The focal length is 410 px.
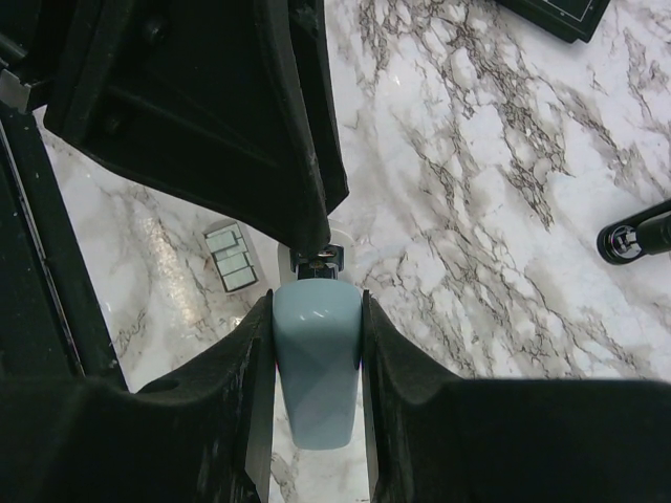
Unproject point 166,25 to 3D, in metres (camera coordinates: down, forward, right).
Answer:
(-0.055, 0.098, -0.042)

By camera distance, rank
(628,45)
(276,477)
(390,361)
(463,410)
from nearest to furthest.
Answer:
(463,410)
(390,361)
(276,477)
(628,45)

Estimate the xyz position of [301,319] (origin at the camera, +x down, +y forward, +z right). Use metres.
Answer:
(0.019, 0.118, -0.011)

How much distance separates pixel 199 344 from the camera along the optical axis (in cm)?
32.8

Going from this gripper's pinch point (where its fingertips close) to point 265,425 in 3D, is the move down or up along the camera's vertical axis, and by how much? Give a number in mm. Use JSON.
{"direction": "down", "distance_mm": 31}

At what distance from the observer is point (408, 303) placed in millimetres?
345

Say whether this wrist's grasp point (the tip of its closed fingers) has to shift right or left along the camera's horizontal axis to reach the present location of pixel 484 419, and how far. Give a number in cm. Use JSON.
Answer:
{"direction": "right", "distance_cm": 2.0}

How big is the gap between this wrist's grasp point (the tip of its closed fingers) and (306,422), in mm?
45

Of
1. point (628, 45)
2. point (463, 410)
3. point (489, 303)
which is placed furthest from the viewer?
point (628, 45)

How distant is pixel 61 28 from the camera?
0.322 feet

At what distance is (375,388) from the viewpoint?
110mm

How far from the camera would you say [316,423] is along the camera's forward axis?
0.156 metres

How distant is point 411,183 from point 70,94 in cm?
29.1

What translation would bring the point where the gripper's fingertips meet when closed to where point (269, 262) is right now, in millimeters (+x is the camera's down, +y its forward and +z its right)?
(-12, 191, -50)

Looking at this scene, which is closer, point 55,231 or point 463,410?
point 463,410

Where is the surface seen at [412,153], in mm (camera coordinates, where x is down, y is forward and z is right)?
(-88, 362, 65)

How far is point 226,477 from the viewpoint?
0.260 feet

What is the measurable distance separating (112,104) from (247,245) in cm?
23.6

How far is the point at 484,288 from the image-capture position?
352 mm

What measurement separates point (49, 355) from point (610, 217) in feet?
1.603

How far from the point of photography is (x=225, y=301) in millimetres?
334

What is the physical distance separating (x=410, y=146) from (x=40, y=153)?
1.028 feet

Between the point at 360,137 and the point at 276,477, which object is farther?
the point at 360,137

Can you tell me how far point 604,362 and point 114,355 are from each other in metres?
0.408

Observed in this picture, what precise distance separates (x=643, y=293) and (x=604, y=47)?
9.31 inches

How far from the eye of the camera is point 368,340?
0.118 meters

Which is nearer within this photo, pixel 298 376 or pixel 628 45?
pixel 298 376
